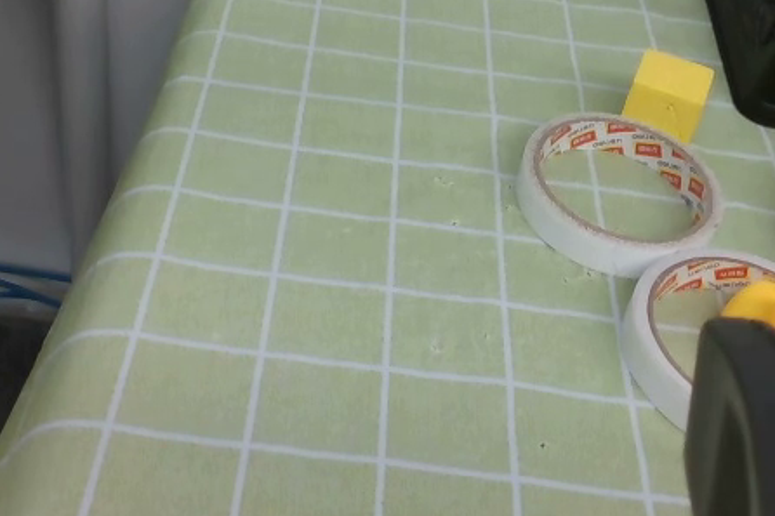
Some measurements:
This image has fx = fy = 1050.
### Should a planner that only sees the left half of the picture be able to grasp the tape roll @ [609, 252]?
no

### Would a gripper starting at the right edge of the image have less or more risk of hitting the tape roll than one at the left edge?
more

